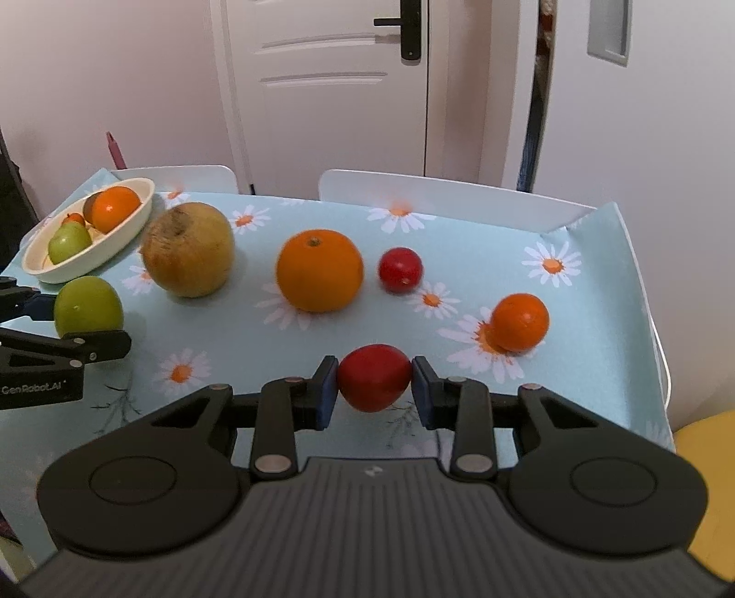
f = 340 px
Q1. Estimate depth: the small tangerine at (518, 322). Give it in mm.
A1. 181

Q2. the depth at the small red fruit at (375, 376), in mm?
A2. 126

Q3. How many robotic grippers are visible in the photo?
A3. Two robotic grippers are visible.

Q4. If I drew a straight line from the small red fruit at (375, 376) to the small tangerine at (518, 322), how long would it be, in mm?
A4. 99

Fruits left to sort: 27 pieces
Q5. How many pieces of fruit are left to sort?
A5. There are 27 pieces of fruit left to sort.

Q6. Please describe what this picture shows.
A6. The picture shows round fruits in various colours on a table covered with a light blue floral cloth, with robotic gripping equipment in the foreground and a bowl of fruit at the left.

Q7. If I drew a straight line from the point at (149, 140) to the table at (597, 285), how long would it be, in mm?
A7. 1228

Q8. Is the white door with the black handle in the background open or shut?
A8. The white door with the black handle is shut.

